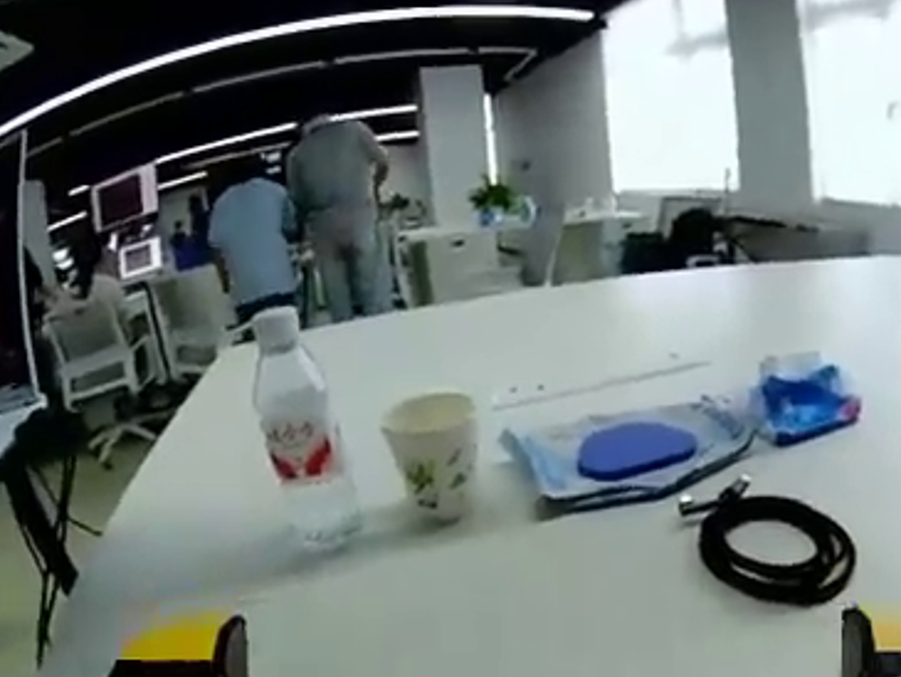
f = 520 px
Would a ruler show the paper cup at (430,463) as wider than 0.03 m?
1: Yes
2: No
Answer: 1
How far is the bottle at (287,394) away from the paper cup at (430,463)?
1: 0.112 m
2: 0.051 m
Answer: 1
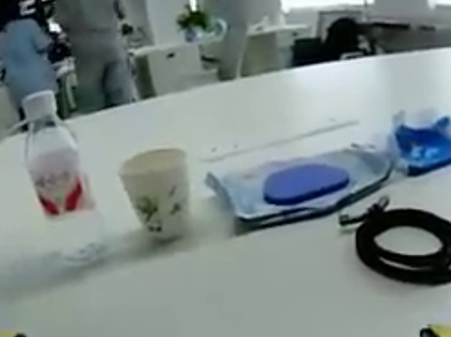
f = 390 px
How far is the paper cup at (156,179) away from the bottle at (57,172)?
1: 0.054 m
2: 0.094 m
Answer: 2
